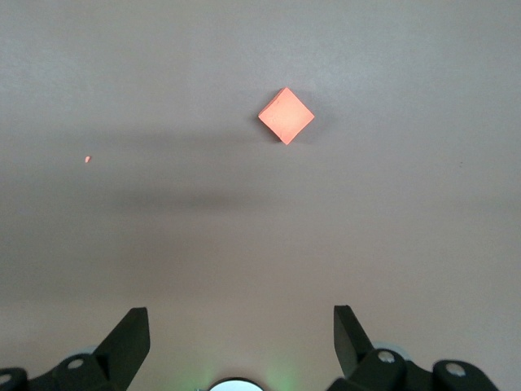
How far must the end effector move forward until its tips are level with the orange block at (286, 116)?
Approximately 0.321 m

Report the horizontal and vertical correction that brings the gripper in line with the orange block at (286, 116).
0.050 m to the right and 0.143 m up

